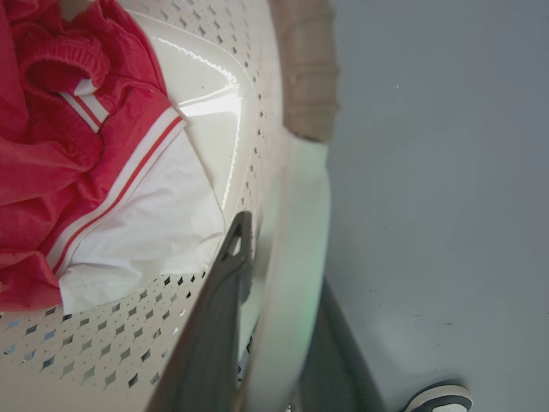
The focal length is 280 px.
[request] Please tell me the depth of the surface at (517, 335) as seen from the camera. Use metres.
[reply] Approximately 0.40 metres.
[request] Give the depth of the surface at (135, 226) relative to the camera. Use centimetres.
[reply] Approximately 21 centimetres.
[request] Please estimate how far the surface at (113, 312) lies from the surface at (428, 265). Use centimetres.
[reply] Approximately 35 centimetres.
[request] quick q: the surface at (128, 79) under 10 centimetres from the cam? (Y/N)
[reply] N.
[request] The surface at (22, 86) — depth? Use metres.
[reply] Approximately 0.17 metres.
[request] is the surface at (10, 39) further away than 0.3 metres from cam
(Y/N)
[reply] N.
